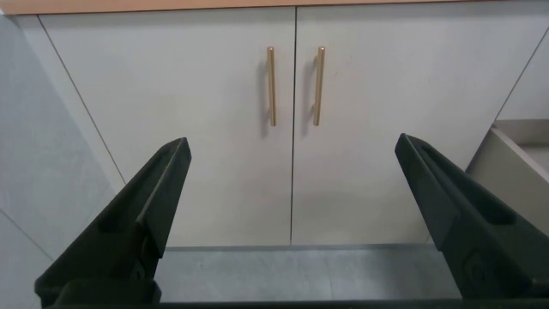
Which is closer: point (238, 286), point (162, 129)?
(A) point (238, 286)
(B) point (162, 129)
(B) point (162, 129)

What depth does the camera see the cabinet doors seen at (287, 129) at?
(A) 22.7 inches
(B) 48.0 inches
(A) 22.7 inches

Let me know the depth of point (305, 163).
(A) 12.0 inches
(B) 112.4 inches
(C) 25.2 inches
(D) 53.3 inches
(C) 25.2 inches

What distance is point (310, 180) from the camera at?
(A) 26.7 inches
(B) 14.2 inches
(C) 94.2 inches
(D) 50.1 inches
(A) 26.7 inches

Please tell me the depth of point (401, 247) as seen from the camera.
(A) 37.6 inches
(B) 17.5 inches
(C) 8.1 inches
(A) 37.6 inches

